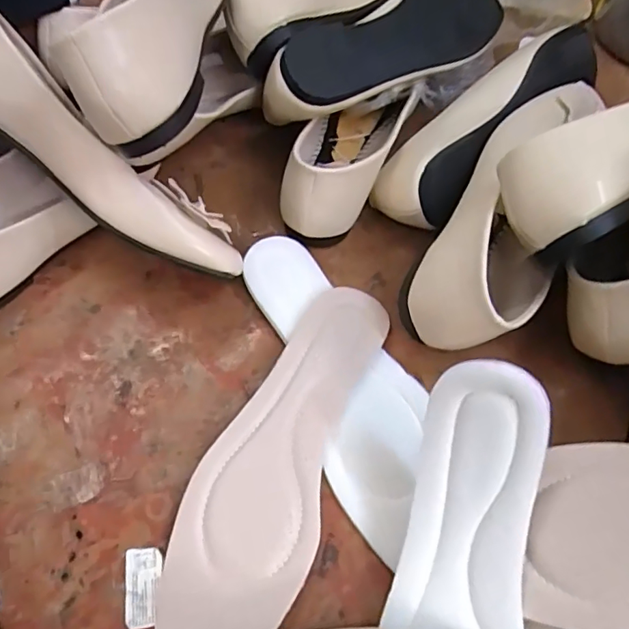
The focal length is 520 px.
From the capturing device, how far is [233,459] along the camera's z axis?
311 mm

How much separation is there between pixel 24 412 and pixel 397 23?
0.407m

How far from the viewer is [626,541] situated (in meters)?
0.247

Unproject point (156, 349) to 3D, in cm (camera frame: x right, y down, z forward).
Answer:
(-11.0, 2.4, 36.0)

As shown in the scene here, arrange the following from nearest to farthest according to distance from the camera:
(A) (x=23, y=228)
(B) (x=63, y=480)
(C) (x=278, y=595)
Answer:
(C) (x=278, y=595) → (B) (x=63, y=480) → (A) (x=23, y=228)

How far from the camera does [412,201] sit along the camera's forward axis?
0.381 metres

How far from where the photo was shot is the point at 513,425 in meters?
0.247

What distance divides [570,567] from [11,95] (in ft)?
1.400

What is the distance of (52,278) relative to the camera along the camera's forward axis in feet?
1.290

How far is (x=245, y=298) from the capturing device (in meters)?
0.382

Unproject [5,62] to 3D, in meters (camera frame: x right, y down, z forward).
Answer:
(-0.203, -0.165, 0.336)

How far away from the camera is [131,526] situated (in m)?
0.301

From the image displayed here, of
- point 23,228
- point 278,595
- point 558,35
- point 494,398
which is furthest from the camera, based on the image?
point 558,35

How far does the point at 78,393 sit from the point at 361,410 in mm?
186

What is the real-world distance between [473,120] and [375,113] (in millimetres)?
93

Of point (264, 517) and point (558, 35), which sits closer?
point (264, 517)

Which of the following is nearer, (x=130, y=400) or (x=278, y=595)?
(x=278, y=595)

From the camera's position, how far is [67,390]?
0.341 m

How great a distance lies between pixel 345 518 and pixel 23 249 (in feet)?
0.927

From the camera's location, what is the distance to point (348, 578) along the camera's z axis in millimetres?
290

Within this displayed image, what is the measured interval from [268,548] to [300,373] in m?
0.106

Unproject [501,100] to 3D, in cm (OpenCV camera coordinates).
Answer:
(14.3, -16.5, 40.9)
